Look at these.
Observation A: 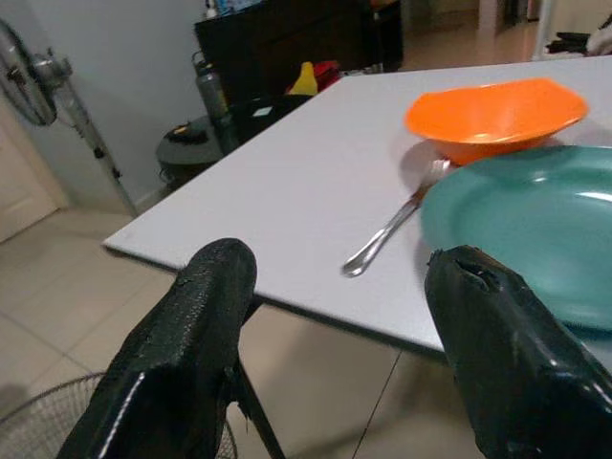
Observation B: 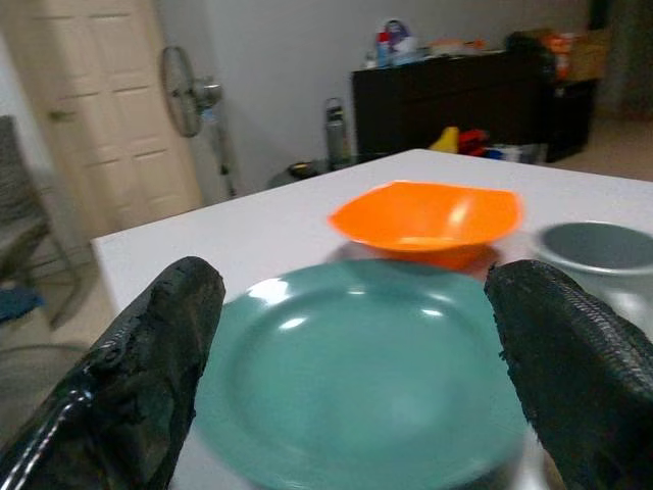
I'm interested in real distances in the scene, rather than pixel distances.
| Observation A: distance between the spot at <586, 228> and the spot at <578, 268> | 48 mm |
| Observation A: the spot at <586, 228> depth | 311 mm |
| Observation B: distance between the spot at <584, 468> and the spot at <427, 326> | 253 mm |
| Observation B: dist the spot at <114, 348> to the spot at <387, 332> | 276 mm |
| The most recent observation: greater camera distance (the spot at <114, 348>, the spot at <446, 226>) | the spot at <446, 226> |
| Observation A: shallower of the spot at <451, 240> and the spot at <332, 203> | the spot at <451, 240> |
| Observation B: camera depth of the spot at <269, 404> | 273 mm |
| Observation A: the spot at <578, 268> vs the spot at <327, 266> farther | the spot at <327, 266> |
